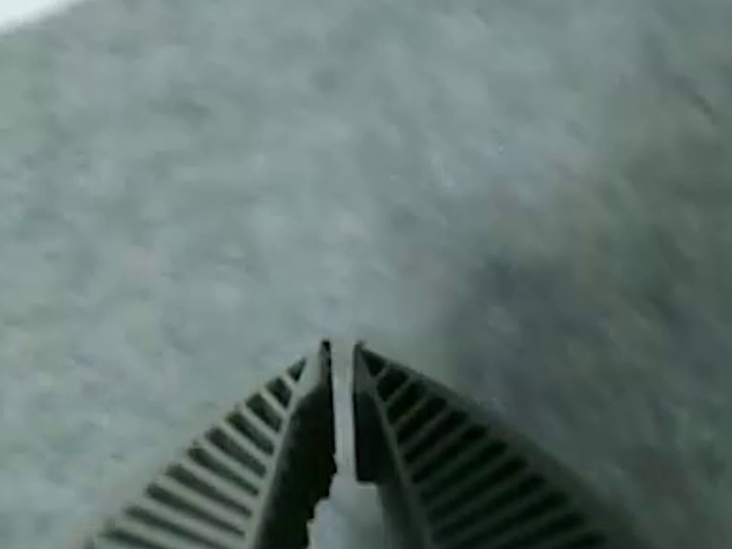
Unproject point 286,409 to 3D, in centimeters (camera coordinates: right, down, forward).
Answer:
(-1.0, 1.7, 11.2)

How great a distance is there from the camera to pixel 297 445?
0.350ft

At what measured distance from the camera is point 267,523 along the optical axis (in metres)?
0.092

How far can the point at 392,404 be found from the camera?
11.5cm

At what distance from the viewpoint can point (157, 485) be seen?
0.322 ft

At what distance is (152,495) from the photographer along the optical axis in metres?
0.098

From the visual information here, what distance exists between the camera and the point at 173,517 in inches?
3.62

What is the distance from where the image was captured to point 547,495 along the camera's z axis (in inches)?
3.65

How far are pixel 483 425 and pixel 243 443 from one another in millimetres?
29

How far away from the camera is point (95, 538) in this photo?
0.301ft

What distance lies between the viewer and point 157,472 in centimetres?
10.1

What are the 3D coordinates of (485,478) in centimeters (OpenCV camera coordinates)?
(1.3, 2.2, 9.7)

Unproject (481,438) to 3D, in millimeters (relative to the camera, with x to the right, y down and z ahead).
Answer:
(14, 20, 105)
